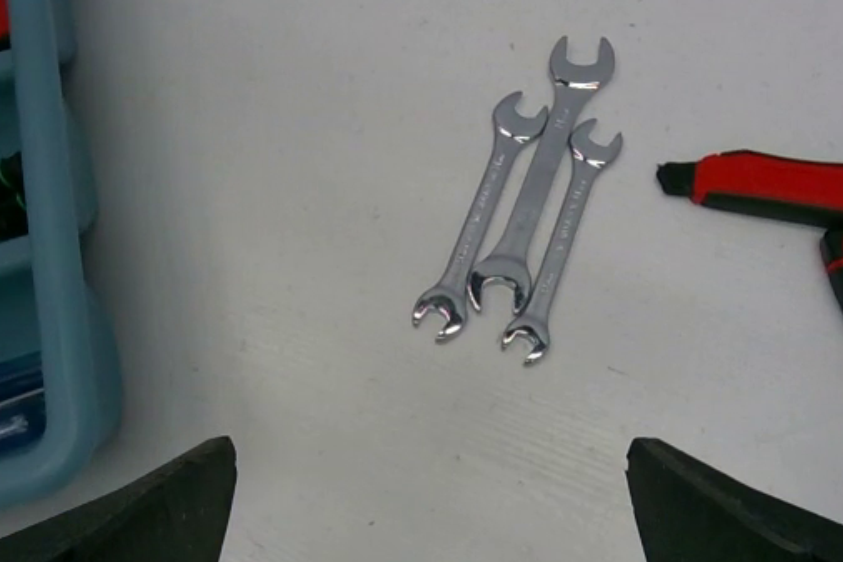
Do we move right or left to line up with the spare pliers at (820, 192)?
right
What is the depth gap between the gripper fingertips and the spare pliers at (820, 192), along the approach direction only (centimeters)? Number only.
20.5
